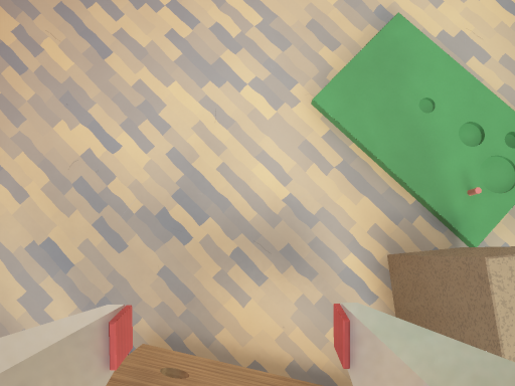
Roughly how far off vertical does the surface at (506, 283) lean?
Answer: 90 degrees
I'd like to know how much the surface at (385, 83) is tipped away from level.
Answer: 0 degrees
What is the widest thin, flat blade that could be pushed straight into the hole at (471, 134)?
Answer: 2 centimeters
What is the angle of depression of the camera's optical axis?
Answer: 82 degrees
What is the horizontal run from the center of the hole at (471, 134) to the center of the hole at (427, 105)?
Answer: 4 centimeters
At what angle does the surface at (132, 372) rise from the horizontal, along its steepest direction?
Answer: 90 degrees
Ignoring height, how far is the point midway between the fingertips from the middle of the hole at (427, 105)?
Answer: 19 centimeters
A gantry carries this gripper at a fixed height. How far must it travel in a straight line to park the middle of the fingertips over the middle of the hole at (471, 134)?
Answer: 20 centimeters
